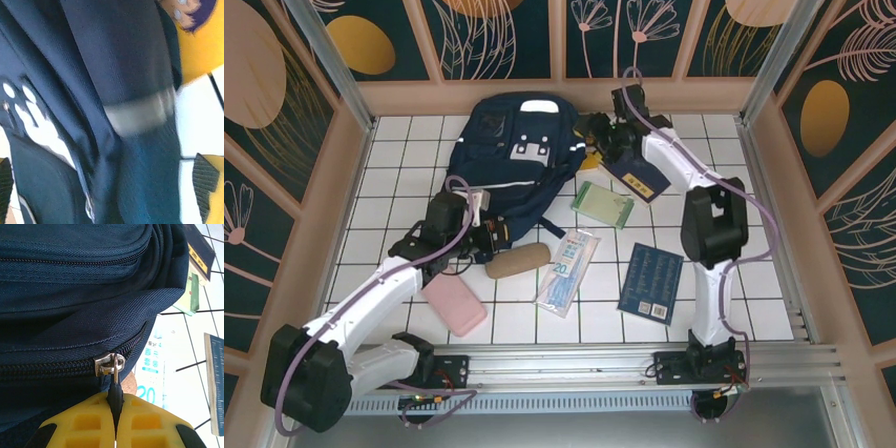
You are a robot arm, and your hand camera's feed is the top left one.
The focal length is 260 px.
pre-approach gripper alignment for the bag at (83, 78) (inches; use signs: + is left and down): [0.4, -0.3]
forward end effector travel left to the bag at (83, 78) (inches): 2.3
